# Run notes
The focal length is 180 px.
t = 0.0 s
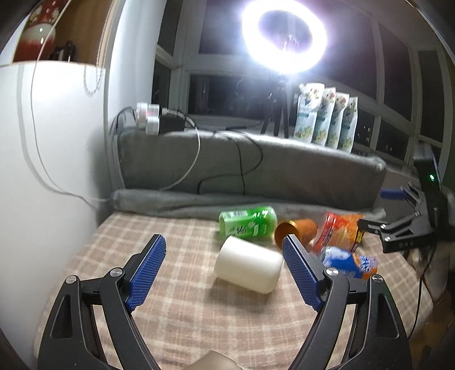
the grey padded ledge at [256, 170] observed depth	41.6 cm.
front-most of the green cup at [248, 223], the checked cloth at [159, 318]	The checked cloth.
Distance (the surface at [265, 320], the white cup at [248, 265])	9.3 cm.
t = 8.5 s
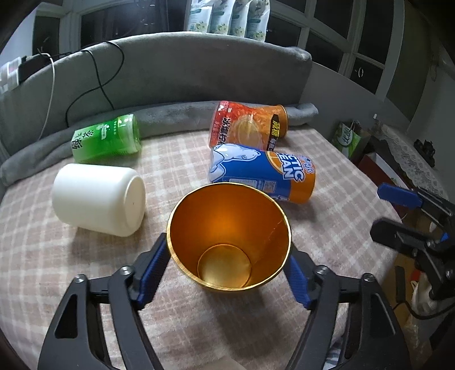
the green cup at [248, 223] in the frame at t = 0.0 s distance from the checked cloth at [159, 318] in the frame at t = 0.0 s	24.0 cm.
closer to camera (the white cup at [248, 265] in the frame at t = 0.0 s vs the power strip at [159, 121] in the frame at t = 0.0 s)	The white cup.
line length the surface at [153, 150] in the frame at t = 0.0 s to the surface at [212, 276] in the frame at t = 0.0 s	31.6 cm.
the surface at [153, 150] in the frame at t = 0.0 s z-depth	40.3 cm.
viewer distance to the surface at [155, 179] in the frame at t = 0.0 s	43.6 cm.
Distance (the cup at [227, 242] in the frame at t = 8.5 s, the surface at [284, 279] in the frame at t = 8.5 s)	7.3 cm.
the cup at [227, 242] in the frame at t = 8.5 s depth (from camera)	15.1 cm.
